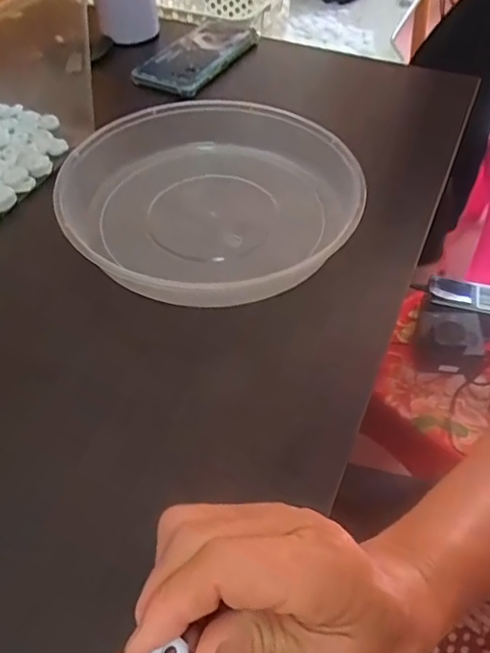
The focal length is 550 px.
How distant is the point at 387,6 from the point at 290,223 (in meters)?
0.803

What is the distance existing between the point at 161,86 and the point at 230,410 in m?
0.407

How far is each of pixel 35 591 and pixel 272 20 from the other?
0.891 m

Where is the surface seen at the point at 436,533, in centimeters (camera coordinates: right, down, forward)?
(9.2, 9.9, 25.9)

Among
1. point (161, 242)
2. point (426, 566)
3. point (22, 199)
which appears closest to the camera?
point (426, 566)

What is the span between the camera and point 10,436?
0.326 metres

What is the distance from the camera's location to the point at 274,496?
1.083 feet

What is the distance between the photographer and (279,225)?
1.470 feet

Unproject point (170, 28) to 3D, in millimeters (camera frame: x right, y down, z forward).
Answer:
(-98, -389, 715)

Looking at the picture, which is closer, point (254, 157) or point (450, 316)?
point (254, 157)

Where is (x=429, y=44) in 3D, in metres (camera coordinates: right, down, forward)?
(0.359, -0.549, 1.066)

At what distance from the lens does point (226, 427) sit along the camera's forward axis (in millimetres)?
342

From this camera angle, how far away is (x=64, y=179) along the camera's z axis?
1.406 ft

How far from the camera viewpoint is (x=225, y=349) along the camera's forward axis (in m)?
0.370

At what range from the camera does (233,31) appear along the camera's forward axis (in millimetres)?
668

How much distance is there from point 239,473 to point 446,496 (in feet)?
0.394

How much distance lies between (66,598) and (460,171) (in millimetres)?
983

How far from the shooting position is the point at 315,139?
1.583ft

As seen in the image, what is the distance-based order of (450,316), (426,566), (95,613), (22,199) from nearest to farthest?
(426,566) < (95,613) < (22,199) < (450,316)

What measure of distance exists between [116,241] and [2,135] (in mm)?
203

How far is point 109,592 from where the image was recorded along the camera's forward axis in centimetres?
29.7

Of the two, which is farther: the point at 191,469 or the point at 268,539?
the point at 191,469
